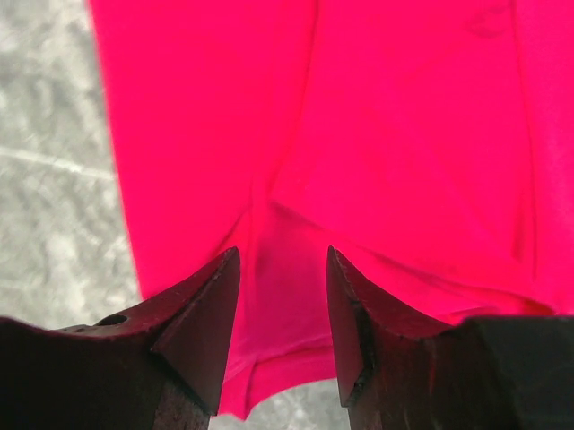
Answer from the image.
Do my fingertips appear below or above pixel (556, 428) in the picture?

above

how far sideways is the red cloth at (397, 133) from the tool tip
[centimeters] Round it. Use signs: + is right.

+6

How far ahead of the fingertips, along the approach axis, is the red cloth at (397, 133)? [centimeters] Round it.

6

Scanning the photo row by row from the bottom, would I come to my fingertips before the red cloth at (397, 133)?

yes

